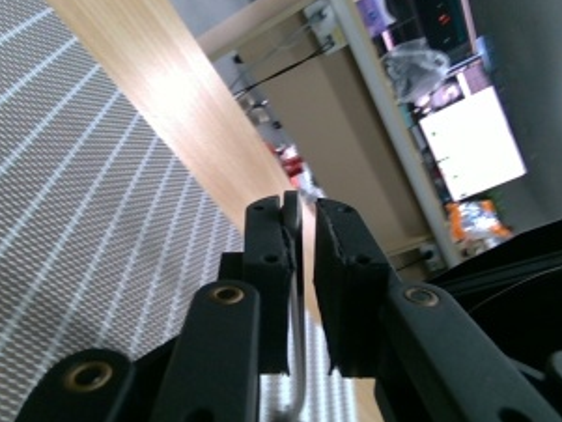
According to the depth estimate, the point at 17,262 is 11cm from the camera.
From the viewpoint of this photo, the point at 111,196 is 15cm away.
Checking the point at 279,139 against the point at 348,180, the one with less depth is the point at 348,180.
